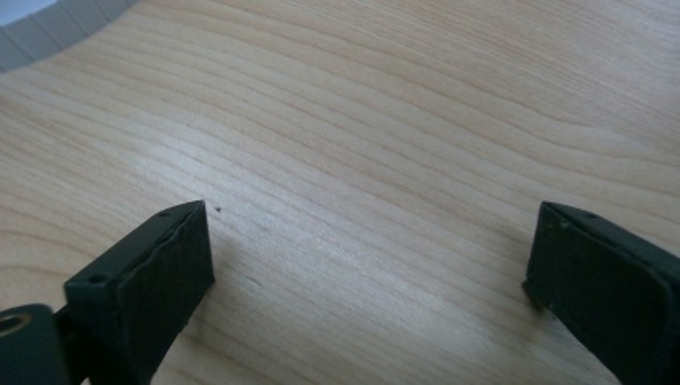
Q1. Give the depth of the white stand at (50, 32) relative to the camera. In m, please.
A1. Roughly 0.124 m

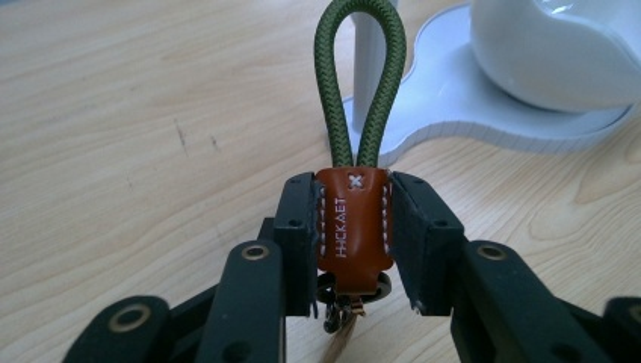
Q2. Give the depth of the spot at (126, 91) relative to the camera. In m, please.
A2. Roughly 0.273 m

